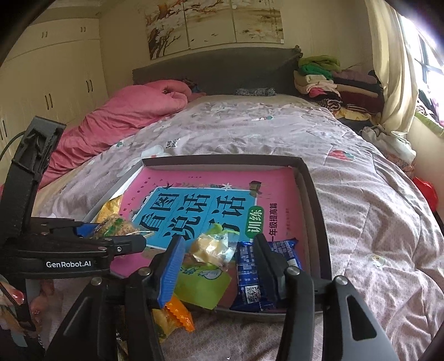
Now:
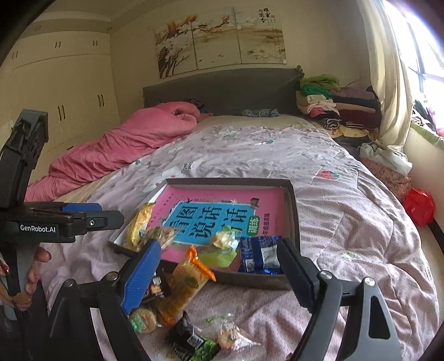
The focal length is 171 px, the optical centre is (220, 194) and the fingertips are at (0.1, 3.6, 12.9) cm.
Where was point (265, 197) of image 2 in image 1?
[269, 179]
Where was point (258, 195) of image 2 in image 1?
[259, 177]
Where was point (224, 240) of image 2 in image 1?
[211, 251]
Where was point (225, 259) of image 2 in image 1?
[212, 291]
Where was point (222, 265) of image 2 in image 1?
[206, 305]
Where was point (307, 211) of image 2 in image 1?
[326, 200]
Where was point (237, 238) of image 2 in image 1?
[232, 244]
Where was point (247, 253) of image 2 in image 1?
[248, 274]
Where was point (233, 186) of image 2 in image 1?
[226, 166]
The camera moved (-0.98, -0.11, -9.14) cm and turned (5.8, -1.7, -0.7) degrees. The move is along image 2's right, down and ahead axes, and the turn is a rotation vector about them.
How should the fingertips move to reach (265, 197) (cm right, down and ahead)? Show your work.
In image 1: (269, 179)
Lens distortion: small
Without the rotation = (269, 179) rotated by (-5.8, 1.7, 0.7) degrees = (274, 197)
Disparity in x = 274 - 265 = 9 px, too small to triangulate
Depth ~ 33.9 cm
Right of the camera ~ 9.2 cm
Down from the camera ~ 0.6 cm
Offset = (right, down, depth) - fingertips = (9.2, 0.6, 33.9) - (0.1, 3.6, 12.9) = (9.1, -3.0, 21.0) cm
Would closing now pinch that exact spot? no
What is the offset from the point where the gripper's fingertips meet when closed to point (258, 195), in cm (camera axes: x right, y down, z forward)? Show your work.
In image 1: (259, 177)
Lens distortion: small
Without the rotation = (259, 177) rotated by (-5.8, 1.7, 0.7) degrees = (264, 195)
Disparity in x = 264 - 258 = 6 px, too small to triangulate
Depth ~ 34.8 cm
Right of the camera ~ 7.9 cm
Down from the camera ~ 0.3 cm
Offset = (right, down, depth) - fingertips = (7.9, 0.3, 34.8) - (0.1, 3.6, 12.9) = (7.8, -3.3, 21.9) cm
Would closing now pinch that exact spot? no
